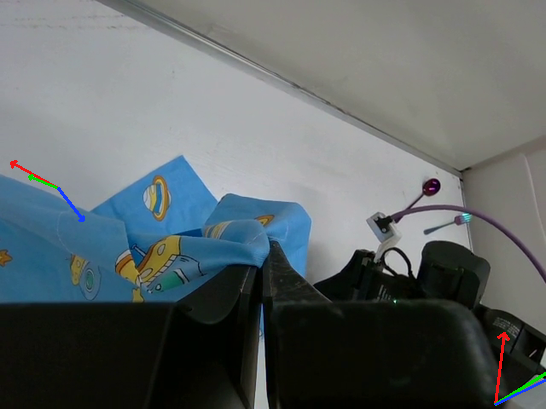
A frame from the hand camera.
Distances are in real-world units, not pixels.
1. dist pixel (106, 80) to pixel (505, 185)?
96 cm
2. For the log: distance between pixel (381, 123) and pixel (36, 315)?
82 cm
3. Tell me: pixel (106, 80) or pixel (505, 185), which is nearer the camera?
pixel (106, 80)
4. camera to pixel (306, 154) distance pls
62 cm
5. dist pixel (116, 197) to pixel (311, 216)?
31 cm
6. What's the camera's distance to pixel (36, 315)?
3 cm
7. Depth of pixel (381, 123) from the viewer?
78 cm
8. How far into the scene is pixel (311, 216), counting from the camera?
58 cm
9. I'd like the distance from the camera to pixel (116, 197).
41 cm
